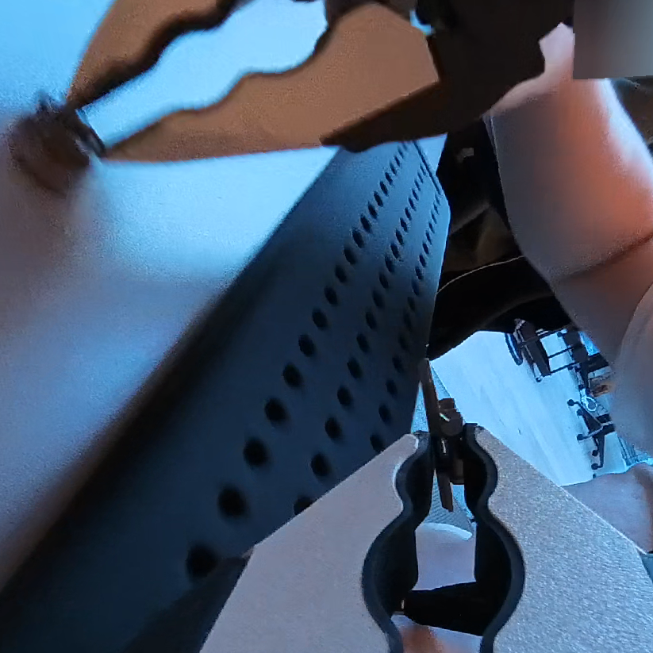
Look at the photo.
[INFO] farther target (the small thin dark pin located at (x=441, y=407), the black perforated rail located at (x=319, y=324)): black perforated rail
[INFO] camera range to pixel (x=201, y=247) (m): 0.254
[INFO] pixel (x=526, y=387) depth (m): 4.039
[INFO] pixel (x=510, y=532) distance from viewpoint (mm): 92
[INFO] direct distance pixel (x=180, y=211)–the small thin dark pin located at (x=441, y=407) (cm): 14.2
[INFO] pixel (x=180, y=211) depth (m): 0.253
